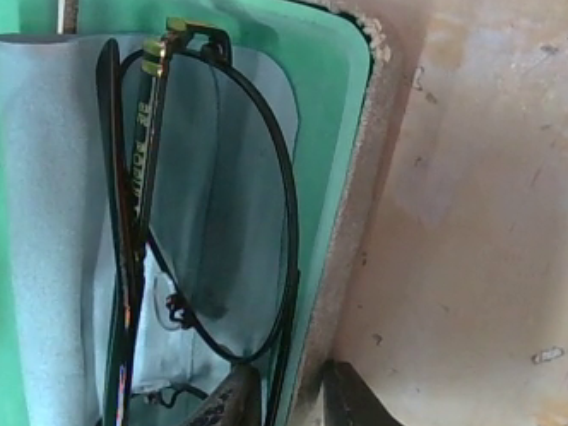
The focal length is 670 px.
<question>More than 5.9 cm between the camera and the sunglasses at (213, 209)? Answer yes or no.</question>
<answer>Yes.</answer>
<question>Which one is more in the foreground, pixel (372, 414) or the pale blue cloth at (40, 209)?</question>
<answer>Pixel (372, 414).</answer>
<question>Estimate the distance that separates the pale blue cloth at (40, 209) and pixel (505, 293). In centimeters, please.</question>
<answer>9.1 cm.</answer>
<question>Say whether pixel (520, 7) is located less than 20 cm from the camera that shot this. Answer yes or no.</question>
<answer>Yes.</answer>
